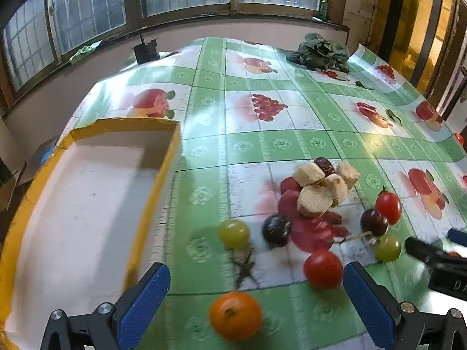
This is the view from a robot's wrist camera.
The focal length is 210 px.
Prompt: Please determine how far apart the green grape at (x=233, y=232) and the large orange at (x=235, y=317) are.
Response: 68 mm.

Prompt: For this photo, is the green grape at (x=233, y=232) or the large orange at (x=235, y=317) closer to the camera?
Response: The large orange.

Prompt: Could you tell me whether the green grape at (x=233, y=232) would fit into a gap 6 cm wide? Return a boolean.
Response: True

